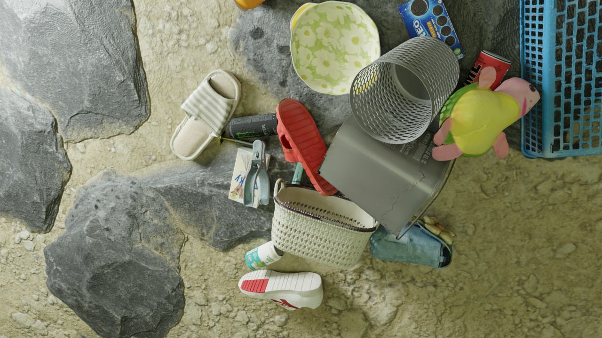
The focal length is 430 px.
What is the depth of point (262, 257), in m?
1.138
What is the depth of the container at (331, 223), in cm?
99.8
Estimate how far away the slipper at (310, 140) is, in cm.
98.3
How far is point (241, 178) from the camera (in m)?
1.089
